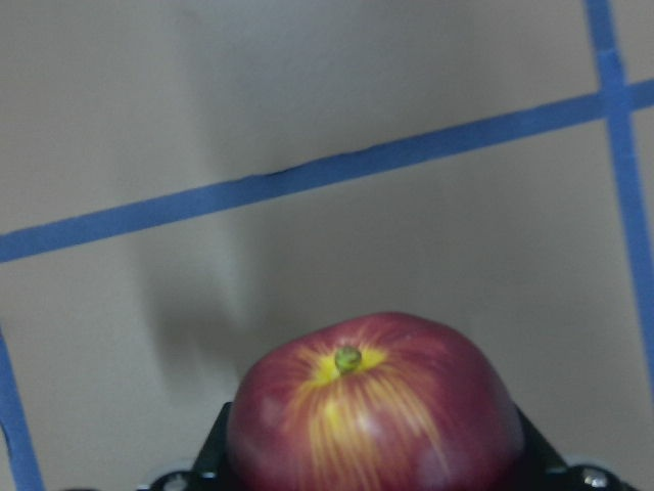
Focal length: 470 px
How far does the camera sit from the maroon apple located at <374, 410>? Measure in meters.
0.120 m, roughly.
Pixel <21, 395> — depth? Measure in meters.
0.178 m or so.
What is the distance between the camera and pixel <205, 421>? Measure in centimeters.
Maybe 18.2 cm.
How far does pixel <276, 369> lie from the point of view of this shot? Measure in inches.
It's about 5.5 in away.
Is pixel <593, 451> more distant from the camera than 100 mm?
Yes
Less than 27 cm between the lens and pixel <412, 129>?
Yes
